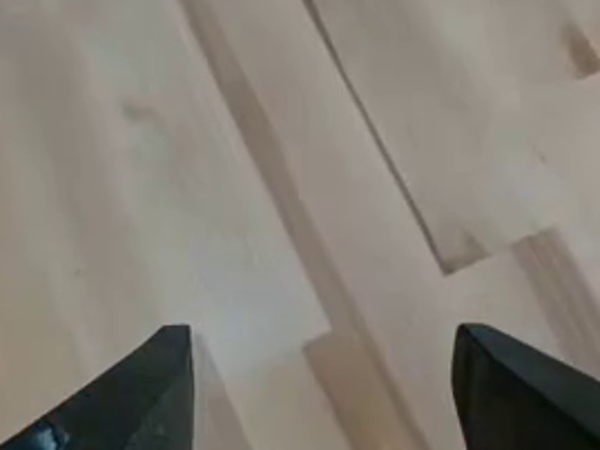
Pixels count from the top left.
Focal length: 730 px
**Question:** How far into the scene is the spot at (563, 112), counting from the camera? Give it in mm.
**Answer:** Estimated at 269 millimeters.

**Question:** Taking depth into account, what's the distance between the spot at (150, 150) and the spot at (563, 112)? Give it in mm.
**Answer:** Somewhere around 153 millimeters.

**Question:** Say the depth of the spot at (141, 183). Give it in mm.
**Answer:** Somewhere near 272 millimeters.

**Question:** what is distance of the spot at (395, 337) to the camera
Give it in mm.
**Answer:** Approximately 256 millimeters.

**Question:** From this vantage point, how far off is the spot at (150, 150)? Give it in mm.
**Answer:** 274 millimeters, roughly.

